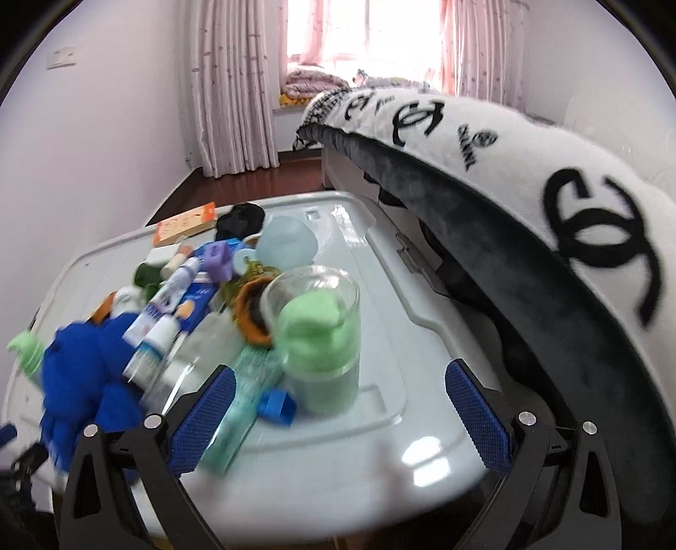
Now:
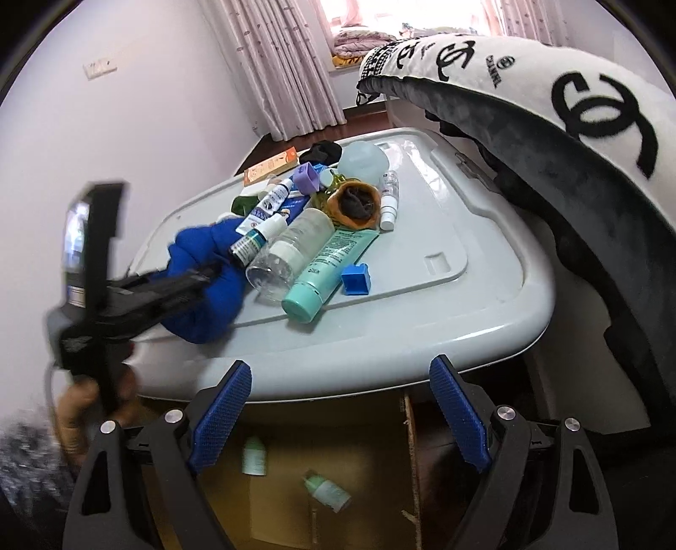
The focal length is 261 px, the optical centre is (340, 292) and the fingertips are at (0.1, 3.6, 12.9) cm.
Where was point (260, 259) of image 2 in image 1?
[157, 390]
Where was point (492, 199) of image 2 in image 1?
[437, 305]
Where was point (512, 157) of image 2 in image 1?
[473, 262]
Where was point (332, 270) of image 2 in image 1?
[245, 404]
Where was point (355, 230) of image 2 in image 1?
[269, 349]
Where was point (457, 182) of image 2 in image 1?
[397, 277]
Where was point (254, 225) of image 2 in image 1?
[147, 331]
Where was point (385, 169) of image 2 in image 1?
[312, 252]
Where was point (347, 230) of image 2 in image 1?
[260, 348]
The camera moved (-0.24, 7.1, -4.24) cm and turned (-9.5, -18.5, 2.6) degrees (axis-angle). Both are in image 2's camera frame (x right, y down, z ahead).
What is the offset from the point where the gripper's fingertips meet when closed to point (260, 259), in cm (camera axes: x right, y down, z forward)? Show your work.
In image 1: (157, 390)
Lens distortion: too large to triangulate
Estimated depth ~ 22.0 cm
Right of the camera ~ -7.0 cm
Down from the camera ~ -2.8 cm
Offset = (right, down, depth) - fingertips = (-7.0, -2.8, 22.0) - (0.1, 3.6, 12.9) = (-7.1, -6.4, 9.1) cm
If I closed now, would that point be between the fingertips? no
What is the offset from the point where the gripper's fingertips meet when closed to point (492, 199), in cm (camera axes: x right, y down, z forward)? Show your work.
In image 1: (437, 305)
Lens distortion: too large to triangulate
Estimated depth ~ 23.4 cm
Right of the camera ~ 16.3 cm
Down from the camera ~ -10.0 cm
Offset = (right, down, depth) - fingertips = (16.3, -10.0, 23.4) - (0.1, 3.6, 12.9) = (16.2, -13.6, 10.5) cm
If I closed now, would that point be between the fingertips? no
